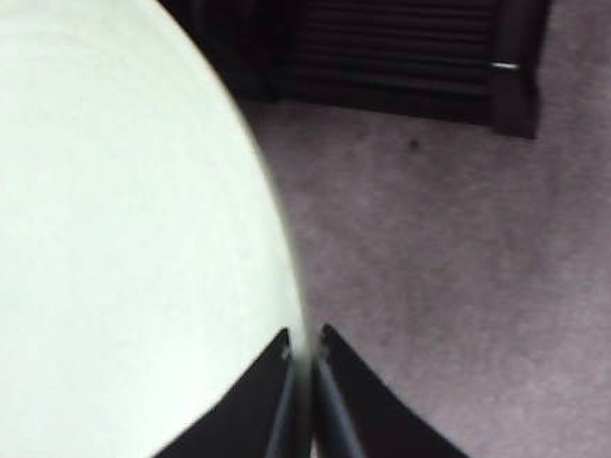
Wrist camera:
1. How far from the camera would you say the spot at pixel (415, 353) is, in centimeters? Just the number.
26
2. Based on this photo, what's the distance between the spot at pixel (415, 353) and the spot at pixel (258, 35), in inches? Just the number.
6
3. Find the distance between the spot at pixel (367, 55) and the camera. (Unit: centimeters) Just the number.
28
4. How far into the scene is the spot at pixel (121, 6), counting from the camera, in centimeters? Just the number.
14
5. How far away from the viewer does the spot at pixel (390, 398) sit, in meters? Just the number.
0.10
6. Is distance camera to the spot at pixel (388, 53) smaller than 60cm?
Yes.
